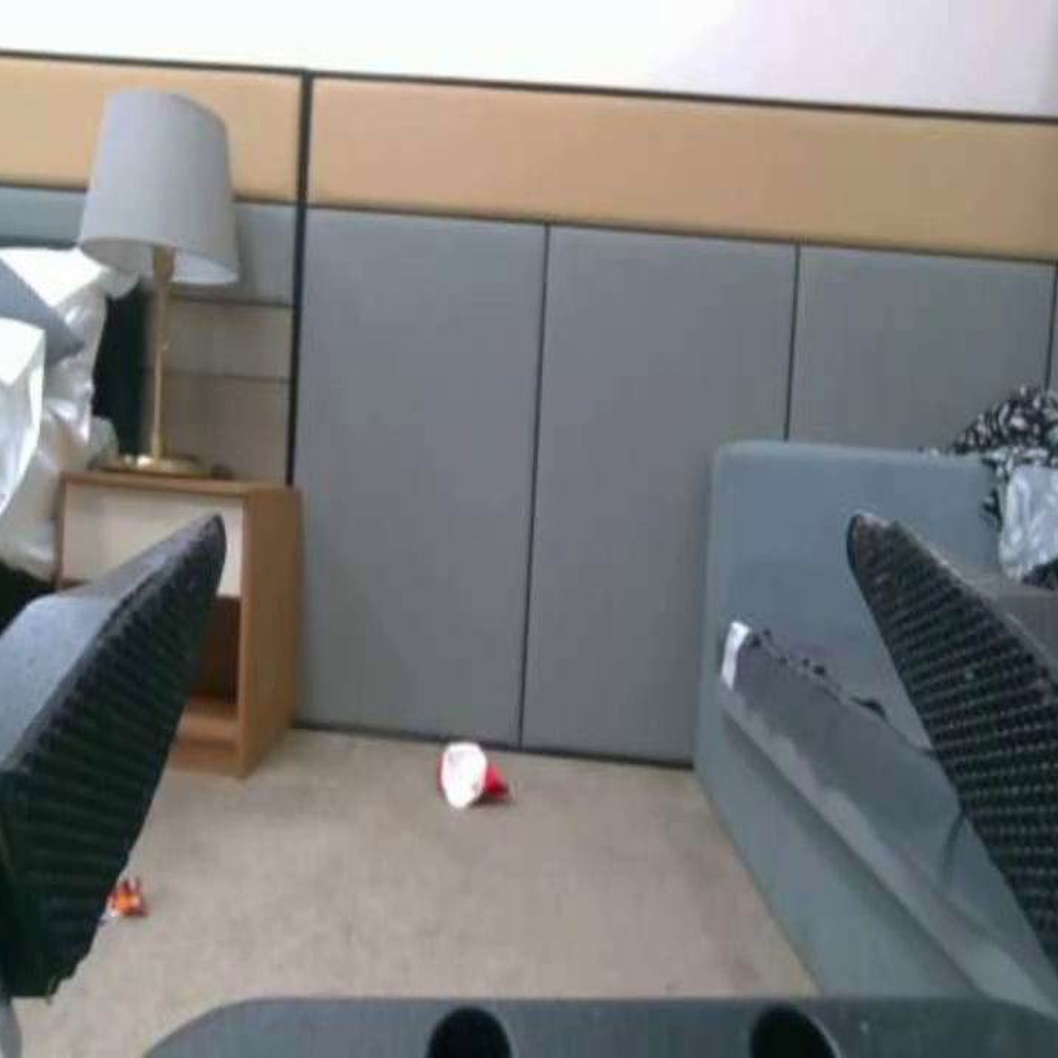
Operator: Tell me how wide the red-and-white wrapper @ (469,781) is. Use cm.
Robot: It measures about 11.1 centimeters.
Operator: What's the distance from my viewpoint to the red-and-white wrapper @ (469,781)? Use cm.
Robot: 133.6 centimeters or so.
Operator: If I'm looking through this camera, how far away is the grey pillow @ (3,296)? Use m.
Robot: The camera is 1.262 meters from the grey pillow @ (3,296).
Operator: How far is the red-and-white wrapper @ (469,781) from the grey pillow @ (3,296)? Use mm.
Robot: They're about 1061 millimeters apart.
